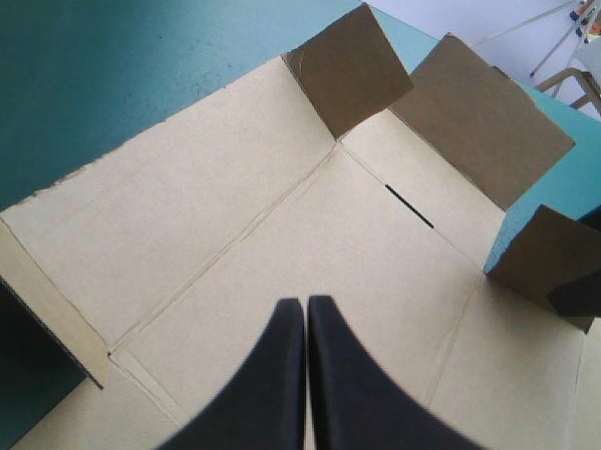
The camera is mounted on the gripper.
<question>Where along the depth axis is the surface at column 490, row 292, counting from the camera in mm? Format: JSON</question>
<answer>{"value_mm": 443}</answer>
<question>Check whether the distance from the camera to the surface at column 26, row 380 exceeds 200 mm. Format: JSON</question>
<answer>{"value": true}</answer>
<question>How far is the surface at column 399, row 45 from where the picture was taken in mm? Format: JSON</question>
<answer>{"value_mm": 645}</answer>
